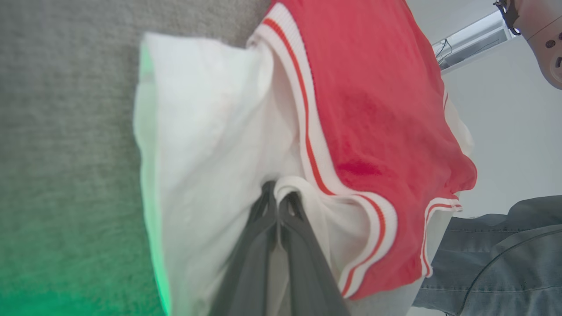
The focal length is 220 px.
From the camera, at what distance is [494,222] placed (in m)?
0.477

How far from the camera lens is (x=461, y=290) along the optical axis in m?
0.395

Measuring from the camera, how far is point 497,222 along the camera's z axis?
474 mm
